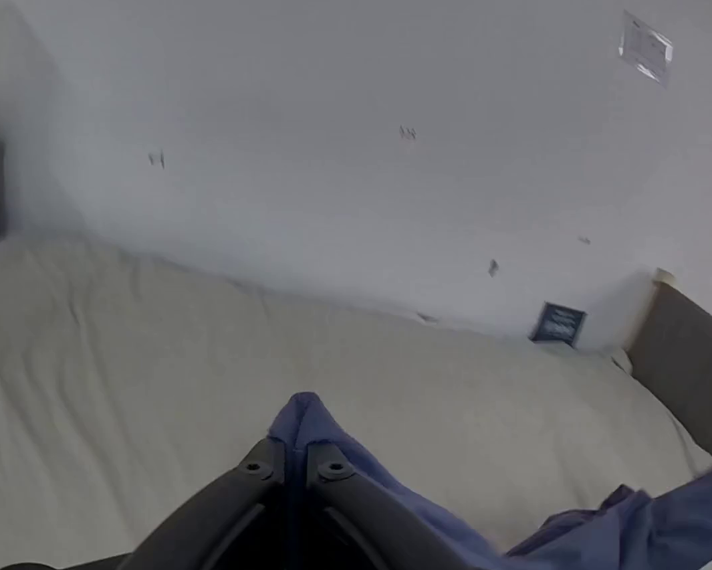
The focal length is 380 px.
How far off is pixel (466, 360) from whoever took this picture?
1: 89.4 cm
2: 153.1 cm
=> 1: 89.4 cm
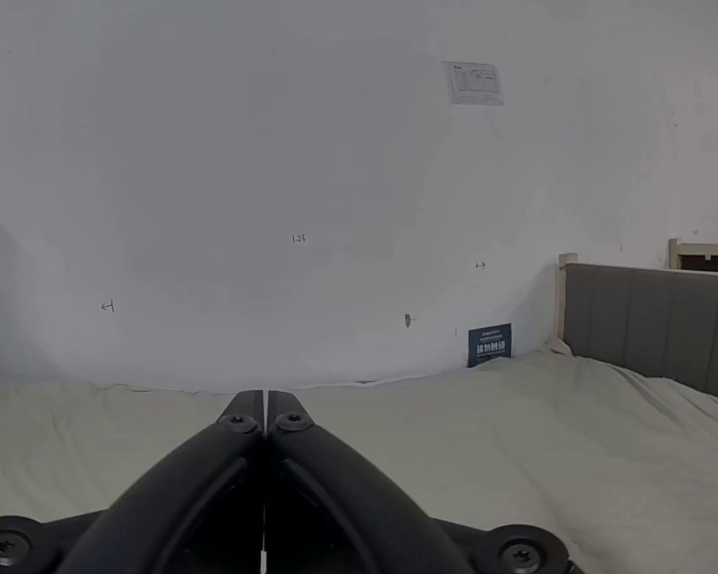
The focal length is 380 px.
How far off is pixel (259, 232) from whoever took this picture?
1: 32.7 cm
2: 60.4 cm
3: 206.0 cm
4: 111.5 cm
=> 4: 111.5 cm
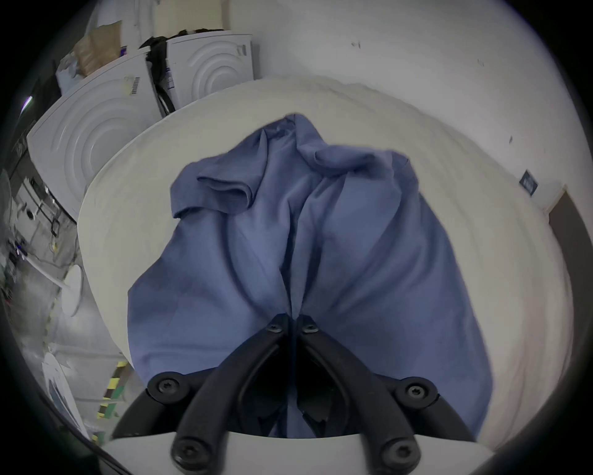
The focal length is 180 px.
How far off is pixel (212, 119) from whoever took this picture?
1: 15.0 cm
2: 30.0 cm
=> 2: 30.0 cm
